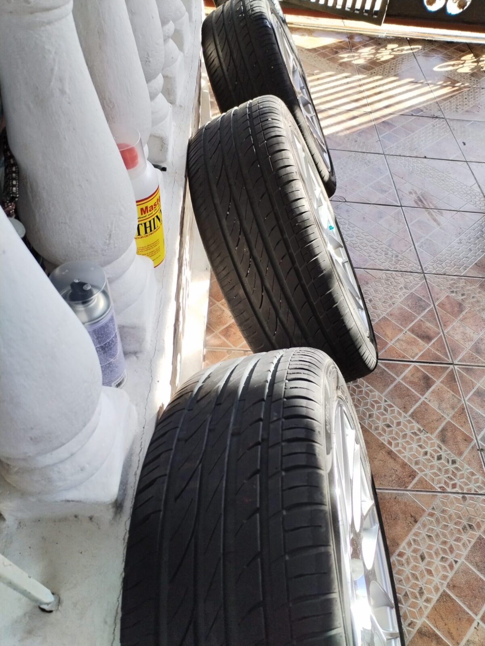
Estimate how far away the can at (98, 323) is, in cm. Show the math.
Opposite edges: (61, 265), (122, 385)
Actual size ≈ 16.8 cm
Size in pixels = √((122 − 61)² + (385 − 265)²) = 135 px
Focal length ≈ 490 px
Depth = focal length × actual size ÷ size in pixels = 490 × 16.8 ÷ 135 = 61.0 cm
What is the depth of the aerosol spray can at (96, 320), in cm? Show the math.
Opposite edges: (62, 264), (122, 384)
Actual size ≈ 16.8 cm
Size in pixels = √((122 − 62)² + (384 − 264)²) = 134 px
Depth = focal length × actual size ÷ size in pixels = 490 × 16.8 ÷ 134 = 61.4 cm
